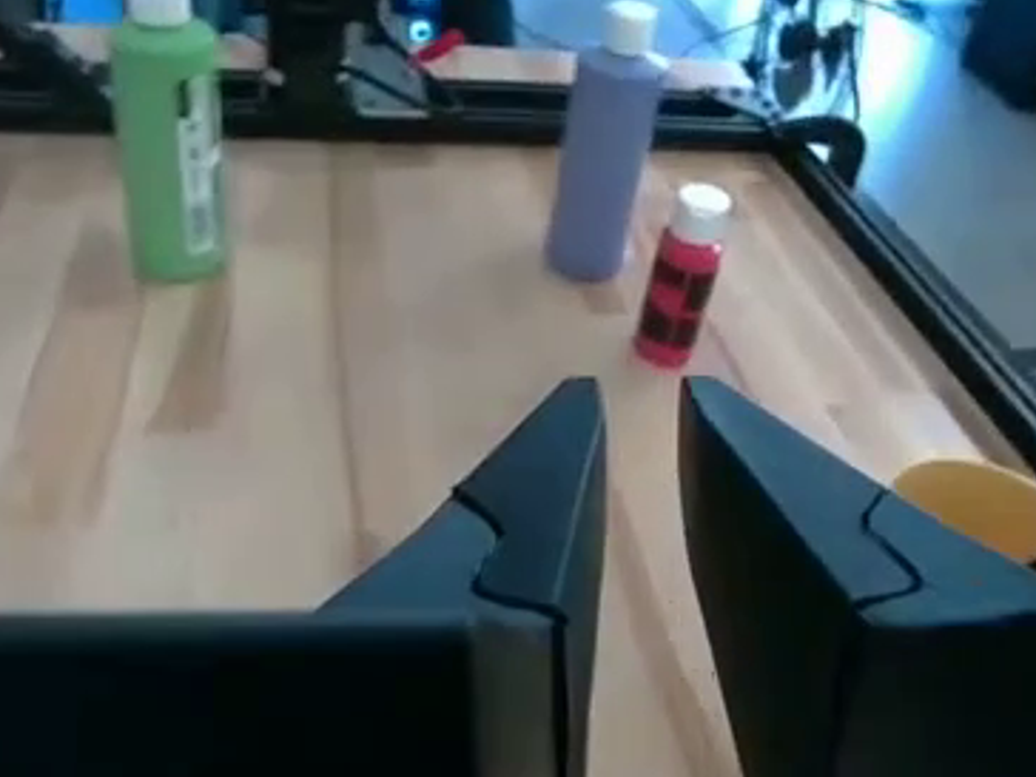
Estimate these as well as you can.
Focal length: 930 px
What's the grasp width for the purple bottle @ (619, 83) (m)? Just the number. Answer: 0.05
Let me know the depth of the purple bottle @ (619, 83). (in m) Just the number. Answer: 0.50
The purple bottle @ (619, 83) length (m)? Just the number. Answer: 0.17
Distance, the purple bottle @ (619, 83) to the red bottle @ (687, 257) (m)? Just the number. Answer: 0.10
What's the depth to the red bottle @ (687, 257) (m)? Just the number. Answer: 0.48
